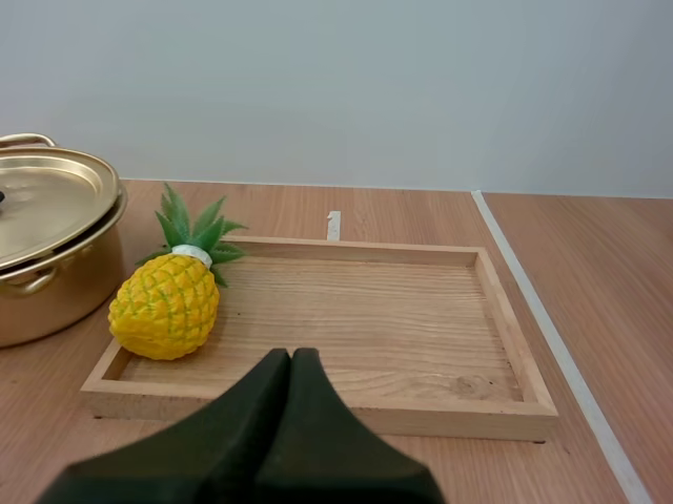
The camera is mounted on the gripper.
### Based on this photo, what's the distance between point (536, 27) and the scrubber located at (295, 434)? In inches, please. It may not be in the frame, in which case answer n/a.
n/a

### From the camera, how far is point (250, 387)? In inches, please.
3.4 inches

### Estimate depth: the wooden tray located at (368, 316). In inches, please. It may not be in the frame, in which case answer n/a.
11.7 inches

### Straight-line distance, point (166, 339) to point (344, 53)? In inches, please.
12.4 inches

